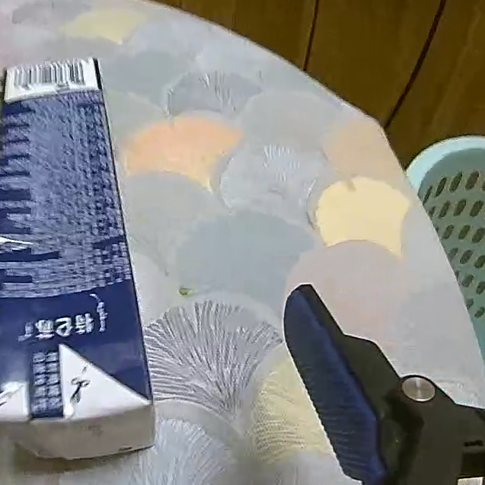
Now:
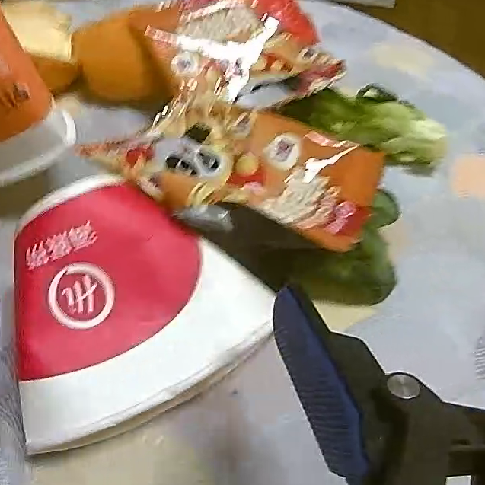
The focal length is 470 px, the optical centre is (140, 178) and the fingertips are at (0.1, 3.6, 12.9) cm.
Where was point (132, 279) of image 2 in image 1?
out of view
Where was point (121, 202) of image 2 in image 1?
out of view
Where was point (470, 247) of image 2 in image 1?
[133, 238]
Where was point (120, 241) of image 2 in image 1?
out of view
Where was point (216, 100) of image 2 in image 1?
out of view
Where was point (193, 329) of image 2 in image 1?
out of view
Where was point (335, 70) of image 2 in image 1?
out of view
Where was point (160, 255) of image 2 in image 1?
out of view
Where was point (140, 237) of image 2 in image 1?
out of view
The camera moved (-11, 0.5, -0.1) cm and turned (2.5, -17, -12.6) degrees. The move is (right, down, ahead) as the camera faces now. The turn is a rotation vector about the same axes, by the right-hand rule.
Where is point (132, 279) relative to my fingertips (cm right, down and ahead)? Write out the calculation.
Match in image 1: out of view, so can't triangulate
Depth: about 14.3 cm
Right of the camera = (x - centre x) * depth / focal length = (132 - 140) * 14.3 / 470 = -0.2 cm
Down from the camera = (y - centre y) * depth / focal length = (279 - 178) * 14.3 / 470 = 3.1 cm
From the fingertips = (right, down, depth) - fingertips = (-0.2, 3.1, 14.3) - (0.1, 3.6, 12.9) = (-0.3, -0.5, 1.4) cm
Between the fingers? maybe
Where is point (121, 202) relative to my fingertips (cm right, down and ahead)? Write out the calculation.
Match in image 1: out of view, so can't triangulate
Depth: about 15.5 cm
Right of the camera = (x - centre x) * depth / focal length = (121 - 140) * 15.5 / 470 = -0.6 cm
Down from the camera = (y - centre y) * depth / focal length = (202 - 178) * 15.5 / 470 = 0.8 cm
From the fingertips = (right, down, depth) - fingertips = (-0.6, 0.8, 15.5) - (0.1, 3.6, 12.9) = (-0.7, -2.8, 2.6) cm
Between the fingers? no
